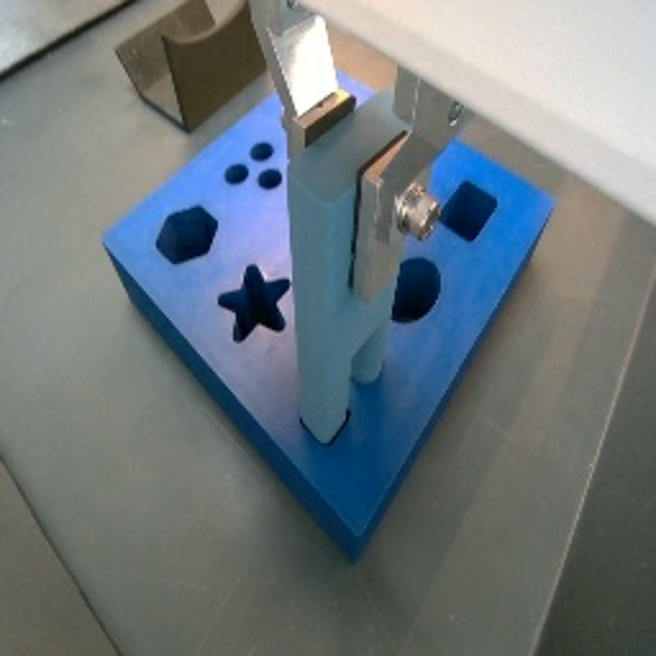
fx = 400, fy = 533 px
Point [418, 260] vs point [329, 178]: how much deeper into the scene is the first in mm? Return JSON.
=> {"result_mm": 144}
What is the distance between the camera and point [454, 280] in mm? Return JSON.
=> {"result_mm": 254}
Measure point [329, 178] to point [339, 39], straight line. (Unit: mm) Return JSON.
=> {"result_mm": 428}
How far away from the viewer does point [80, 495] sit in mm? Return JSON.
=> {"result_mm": 249}
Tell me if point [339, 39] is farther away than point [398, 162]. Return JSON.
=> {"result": true}
